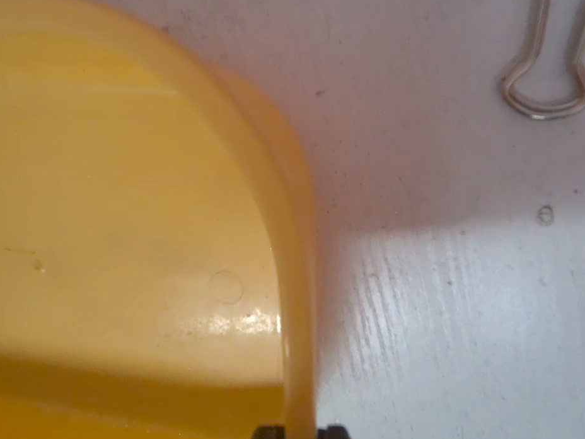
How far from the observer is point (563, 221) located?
122 millimetres

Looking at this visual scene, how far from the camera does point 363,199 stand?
13.6cm

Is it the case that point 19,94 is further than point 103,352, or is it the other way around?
point 103,352

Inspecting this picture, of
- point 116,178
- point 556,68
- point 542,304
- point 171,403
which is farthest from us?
point 171,403

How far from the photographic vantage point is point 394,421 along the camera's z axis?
159mm

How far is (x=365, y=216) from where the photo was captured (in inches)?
5.43

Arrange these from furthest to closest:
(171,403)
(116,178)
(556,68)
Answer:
1. (171,403)
2. (116,178)
3. (556,68)

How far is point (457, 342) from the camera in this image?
0.143m

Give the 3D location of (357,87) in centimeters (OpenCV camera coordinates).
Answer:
(2.0, -3.7, 12.7)

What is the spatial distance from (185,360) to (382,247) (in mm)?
92

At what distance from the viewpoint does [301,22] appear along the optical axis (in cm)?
12.5

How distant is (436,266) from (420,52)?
0.062 metres

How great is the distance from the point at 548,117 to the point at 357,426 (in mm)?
122

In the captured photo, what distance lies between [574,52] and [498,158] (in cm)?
3.1

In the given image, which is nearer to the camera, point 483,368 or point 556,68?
point 556,68

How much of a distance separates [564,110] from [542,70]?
12 millimetres

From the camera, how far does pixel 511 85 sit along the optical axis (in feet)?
0.371

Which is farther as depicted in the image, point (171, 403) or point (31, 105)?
point (171, 403)

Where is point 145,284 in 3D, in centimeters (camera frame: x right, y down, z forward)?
(-5.6, 2.3, 16.6)

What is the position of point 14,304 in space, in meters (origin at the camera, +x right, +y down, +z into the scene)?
(-0.118, 0.034, 0.188)

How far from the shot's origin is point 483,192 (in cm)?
12.6

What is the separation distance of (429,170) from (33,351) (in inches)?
7.16

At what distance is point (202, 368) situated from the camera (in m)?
0.173
